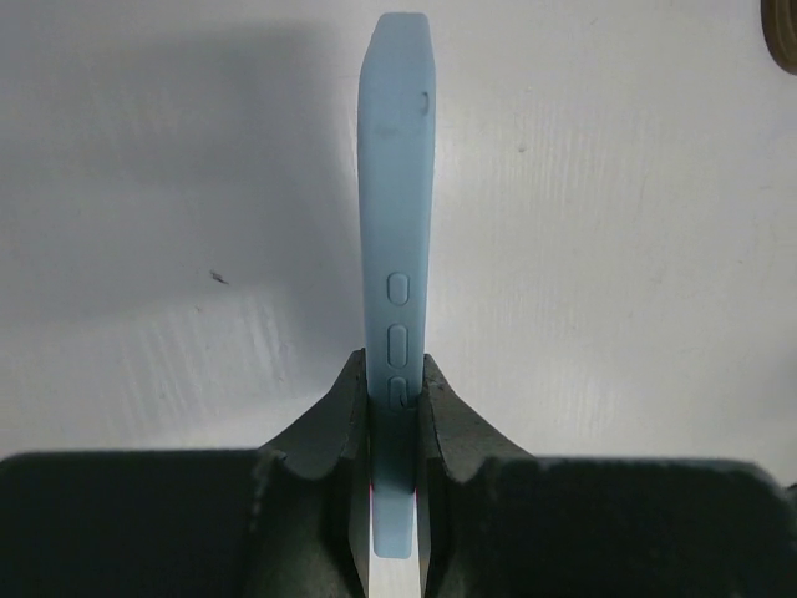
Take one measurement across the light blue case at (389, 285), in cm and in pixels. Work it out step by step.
Physical size ≈ 1.1 cm
Opposite edges: (364, 285), (426, 286)
Size in the image = √((426 - 364)² + (286 - 285)²) = 62 px
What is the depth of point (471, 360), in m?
0.24
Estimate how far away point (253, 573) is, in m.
0.04
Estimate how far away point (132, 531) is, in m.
0.03
